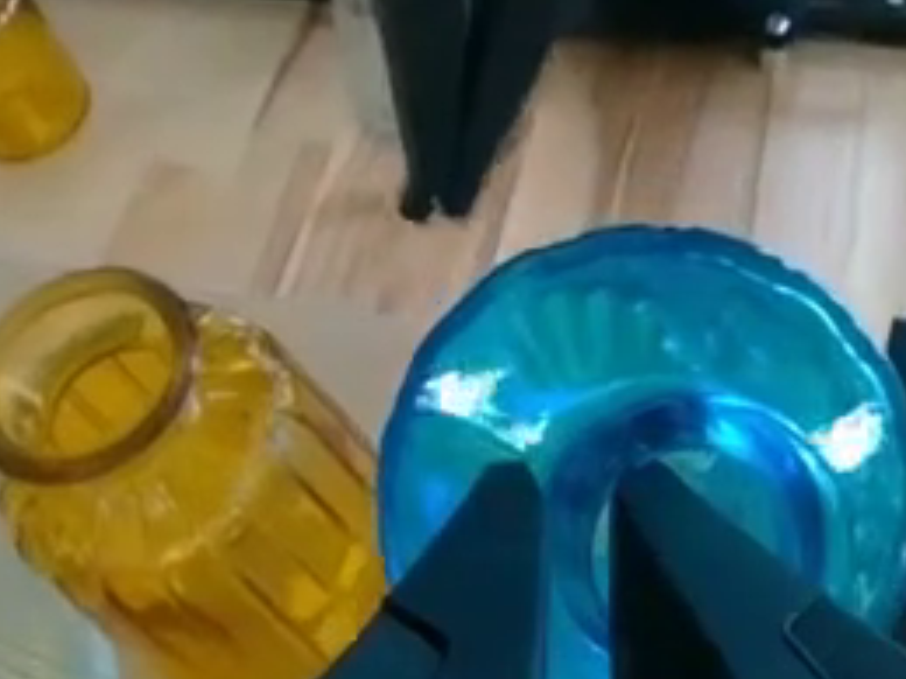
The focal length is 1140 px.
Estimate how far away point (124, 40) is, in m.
0.57
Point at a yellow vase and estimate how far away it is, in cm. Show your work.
Position in the image: (187, 463)
Endpoints: (62, 594), (293, 364)
Size in the image = sqrt((293 - 62)**2 + (594 - 364)**2) = 326 px
Real size ~ 5.2 cm
Depth = focal length * real size / size in the image = 1140 * 5.2 / 326 = 18.2 cm
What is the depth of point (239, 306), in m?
0.30
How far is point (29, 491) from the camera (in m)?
0.17
